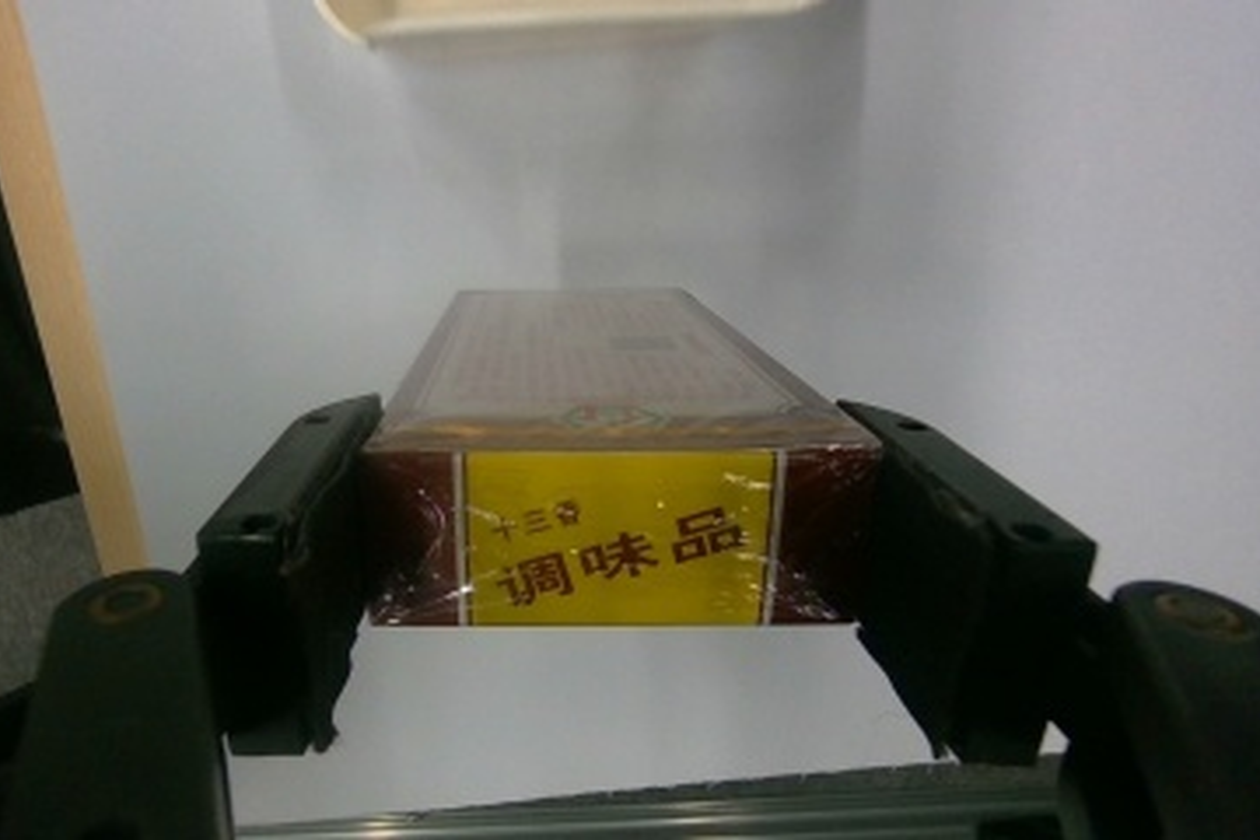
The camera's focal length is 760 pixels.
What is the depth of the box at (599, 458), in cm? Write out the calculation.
Real size ~ 5.1 cm
Opposite edges: (365, 458), (880, 458)
Size in the image = 880 - 365 = 515 px
Distance from the camera = focal length * real size / size in the image = 760 * 5.1 / 515 = 7.5 cm
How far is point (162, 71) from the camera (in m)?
0.263
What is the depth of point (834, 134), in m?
0.268
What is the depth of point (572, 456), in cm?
7.1
